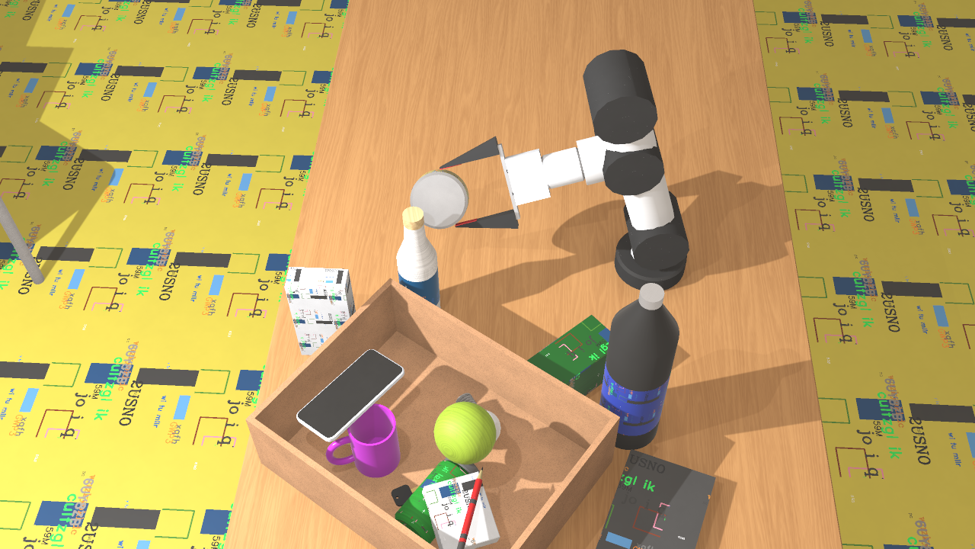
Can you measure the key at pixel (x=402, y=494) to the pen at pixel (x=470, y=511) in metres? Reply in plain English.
The key at pixel (x=402, y=494) and the pen at pixel (x=470, y=511) sit about 0.15 m from each other.
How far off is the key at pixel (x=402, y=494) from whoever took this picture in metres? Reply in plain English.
Measured from the camera, the key at pixel (x=402, y=494) is 1.45 m away.
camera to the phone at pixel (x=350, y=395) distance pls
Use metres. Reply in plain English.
The phone at pixel (x=350, y=395) lies at roughly 1.44 m from the camera.
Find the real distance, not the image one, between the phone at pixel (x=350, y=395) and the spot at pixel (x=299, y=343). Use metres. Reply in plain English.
Straight-line distance, the phone at pixel (x=350, y=395) to the spot at pixel (x=299, y=343): 0.18 m.
